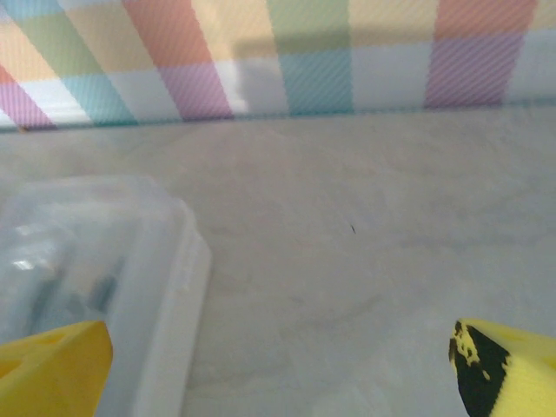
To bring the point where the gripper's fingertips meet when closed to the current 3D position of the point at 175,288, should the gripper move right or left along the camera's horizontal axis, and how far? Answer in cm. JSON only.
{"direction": "left", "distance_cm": 7.5}

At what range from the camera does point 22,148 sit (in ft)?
1.879

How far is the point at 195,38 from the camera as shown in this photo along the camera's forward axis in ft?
1.376

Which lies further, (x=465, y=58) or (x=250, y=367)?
(x=465, y=58)

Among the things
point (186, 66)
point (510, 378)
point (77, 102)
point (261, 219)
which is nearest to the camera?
point (510, 378)

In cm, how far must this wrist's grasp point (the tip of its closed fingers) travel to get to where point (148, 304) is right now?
17.7

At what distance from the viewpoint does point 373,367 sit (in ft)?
0.867

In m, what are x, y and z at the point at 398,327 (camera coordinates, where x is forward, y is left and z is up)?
(0.278, -0.102, -0.096)

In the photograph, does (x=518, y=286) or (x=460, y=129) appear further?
(x=460, y=129)

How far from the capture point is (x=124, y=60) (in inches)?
18.34

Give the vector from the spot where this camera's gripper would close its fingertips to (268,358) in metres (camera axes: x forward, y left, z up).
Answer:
(0.193, 0.006, -0.090)

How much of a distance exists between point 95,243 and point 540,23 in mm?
491

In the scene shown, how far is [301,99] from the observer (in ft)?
1.510

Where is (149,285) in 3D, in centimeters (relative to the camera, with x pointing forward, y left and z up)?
(25.2, 9.2, -5.6)

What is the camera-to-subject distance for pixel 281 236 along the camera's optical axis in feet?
1.163

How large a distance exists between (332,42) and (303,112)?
0.106 m

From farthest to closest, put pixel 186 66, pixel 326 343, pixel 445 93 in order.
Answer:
pixel 186 66 → pixel 445 93 → pixel 326 343

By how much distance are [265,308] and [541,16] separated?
38.8cm

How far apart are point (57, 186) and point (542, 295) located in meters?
0.413

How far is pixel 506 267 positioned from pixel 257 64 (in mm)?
350

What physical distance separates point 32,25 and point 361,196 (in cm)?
48.4

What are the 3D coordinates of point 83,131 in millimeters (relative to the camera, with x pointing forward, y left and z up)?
(561, 315, 129)

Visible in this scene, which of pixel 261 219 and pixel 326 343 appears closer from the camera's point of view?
pixel 326 343

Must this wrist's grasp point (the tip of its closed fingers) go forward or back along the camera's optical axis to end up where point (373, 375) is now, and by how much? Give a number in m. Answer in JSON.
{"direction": "forward", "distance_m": 0.168}

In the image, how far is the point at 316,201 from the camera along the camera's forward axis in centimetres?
37.1

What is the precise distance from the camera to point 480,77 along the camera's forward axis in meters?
0.388

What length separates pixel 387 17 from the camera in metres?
0.357
